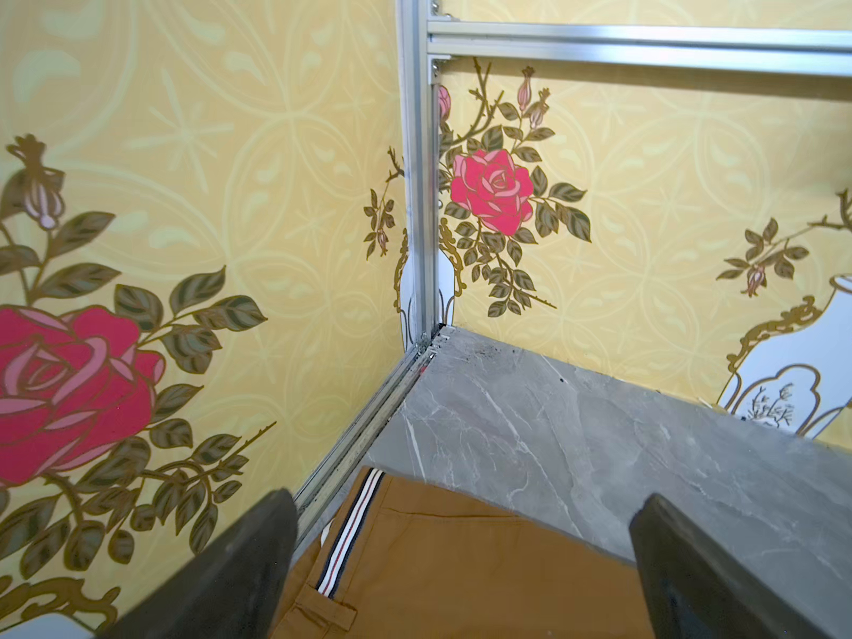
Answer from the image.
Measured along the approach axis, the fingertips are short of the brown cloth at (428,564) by 13.9 cm.
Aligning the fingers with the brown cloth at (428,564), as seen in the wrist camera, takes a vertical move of 26.8 cm down.
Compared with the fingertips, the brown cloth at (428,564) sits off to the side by 2.7 cm left.
